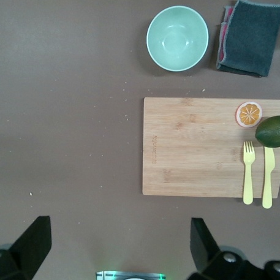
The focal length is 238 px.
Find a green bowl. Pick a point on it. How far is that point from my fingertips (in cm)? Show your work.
Where the fingertips would meet: at (123, 223), depth ≈ 16.4 cm
Green bowl: at (177, 37), depth ≈ 49.5 cm
Forward = object depth − fingertip depth = 49.5 − 16.4 = 33.1 cm
Right of the fingertips ≈ 9.3 cm
Down from the fingertips ≈ -26.8 cm
Total distance = √(forward² + right² + down²) = √(33.1² + 9.3² + (-26.8)²) = 43.6 cm
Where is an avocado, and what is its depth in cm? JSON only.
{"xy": [277, 131], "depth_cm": 47.2}
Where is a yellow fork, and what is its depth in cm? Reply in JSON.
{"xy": [249, 173], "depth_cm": 55.5}
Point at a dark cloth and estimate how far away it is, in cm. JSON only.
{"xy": [251, 35], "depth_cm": 48.0}
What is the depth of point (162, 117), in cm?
53.6
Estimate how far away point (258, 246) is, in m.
0.617
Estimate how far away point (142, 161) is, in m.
0.578
